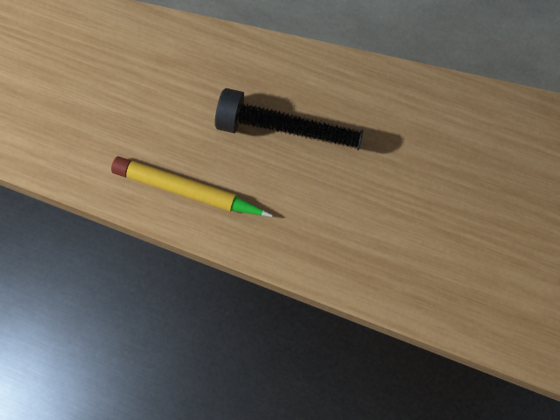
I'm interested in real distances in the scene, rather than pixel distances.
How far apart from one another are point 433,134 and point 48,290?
3.168 feet

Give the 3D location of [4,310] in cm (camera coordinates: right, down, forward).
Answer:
(-45.4, 16.5, 143.2)

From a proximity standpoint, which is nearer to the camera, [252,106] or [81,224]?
[252,106]

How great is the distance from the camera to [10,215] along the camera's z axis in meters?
1.472

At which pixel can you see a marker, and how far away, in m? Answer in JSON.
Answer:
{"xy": [183, 186], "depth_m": 0.610}

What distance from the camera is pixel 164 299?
143.5 cm

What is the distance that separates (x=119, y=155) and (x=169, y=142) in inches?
1.47

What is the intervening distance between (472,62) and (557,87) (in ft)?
0.216

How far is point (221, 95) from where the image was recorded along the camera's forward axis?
60.9 cm

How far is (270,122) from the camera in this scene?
24.22 inches

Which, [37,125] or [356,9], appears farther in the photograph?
[37,125]

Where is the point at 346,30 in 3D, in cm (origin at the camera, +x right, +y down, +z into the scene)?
(4.8, -12.9, 62.5)

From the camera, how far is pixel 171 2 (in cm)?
64.9

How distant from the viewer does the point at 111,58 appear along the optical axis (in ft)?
2.129

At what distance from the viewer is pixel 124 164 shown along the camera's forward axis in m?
0.614

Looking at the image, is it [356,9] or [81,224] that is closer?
[356,9]

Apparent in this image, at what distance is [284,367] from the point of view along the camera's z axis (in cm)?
140.7

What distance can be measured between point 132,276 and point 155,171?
0.858 m
